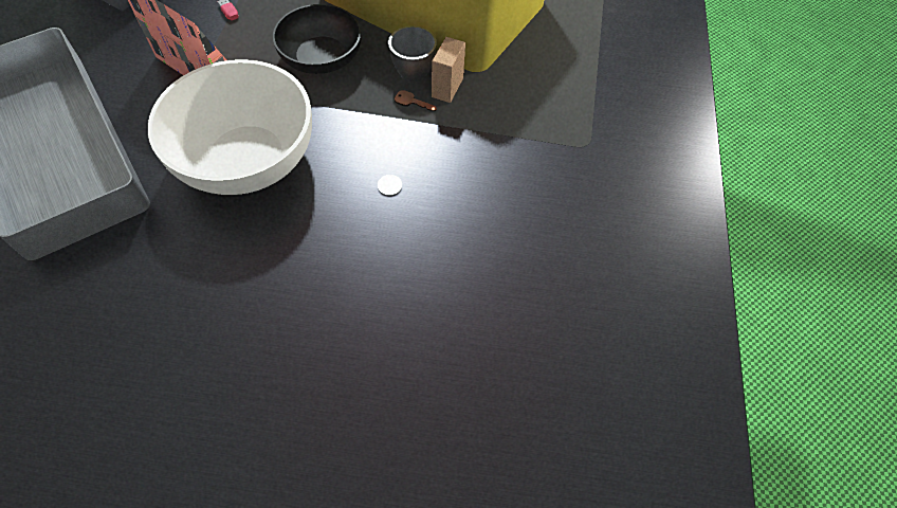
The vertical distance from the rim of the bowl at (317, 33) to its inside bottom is 0.029 m.
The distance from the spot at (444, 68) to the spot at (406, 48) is 0.084 m.
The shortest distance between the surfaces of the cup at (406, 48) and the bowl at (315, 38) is 0.036 m.
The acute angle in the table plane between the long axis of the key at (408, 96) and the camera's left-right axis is 24 deg.
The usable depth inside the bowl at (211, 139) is 0.057 m.
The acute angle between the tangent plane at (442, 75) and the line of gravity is 0 deg.
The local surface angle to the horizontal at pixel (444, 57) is 1 deg.
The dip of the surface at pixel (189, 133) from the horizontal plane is 43 deg.
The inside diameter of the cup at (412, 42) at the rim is 0.048 m.
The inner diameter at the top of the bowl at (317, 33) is 0.095 m.
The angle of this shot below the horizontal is 60 deg.
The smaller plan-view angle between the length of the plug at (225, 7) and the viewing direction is 36 deg.
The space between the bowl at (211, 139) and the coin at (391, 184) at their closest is 0.078 m.
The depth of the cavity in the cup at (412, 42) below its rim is 0.042 m.
